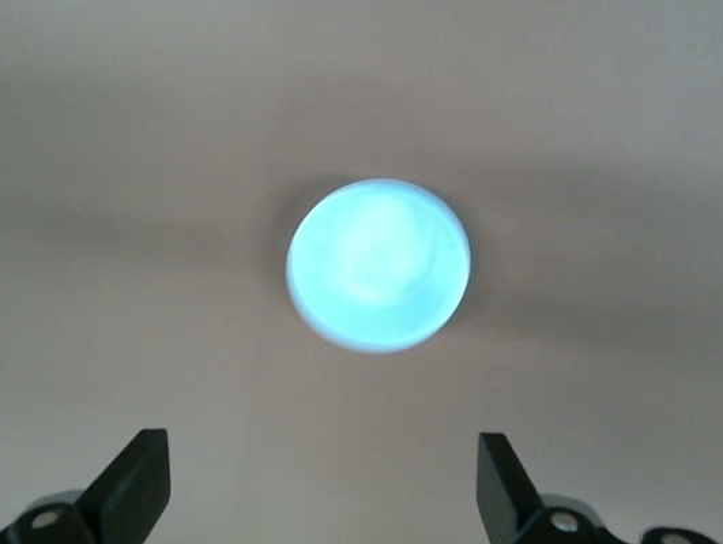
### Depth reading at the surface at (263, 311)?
The camera is separated from the surface at (263, 311) by 41.1 centimeters.

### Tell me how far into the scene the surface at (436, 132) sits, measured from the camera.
Relative to the camera, the surface at (436, 132) sits at a depth of 35.3 centimeters.

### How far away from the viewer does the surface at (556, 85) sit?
Relative to the camera, the surface at (556, 85) sits at a depth of 33.6 centimeters.

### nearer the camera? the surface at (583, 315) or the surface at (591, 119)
Between the surface at (591, 119) and the surface at (583, 315), the nearer to the camera turns out to be the surface at (591, 119).

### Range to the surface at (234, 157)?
The surface at (234, 157) appears at a camera distance of 36.7 centimeters.

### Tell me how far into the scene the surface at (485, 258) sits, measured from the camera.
Seen from the camera, the surface at (485, 258) lies at a depth of 38.5 centimeters.

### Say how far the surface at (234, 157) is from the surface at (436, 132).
Going straight from the surface at (234, 157) to the surface at (436, 132) covers 14.1 centimeters.

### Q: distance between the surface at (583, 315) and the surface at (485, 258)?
The real-world distance between the surface at (583, 315) and the surface at (485, 258) is approximately 8.9 centimeters.

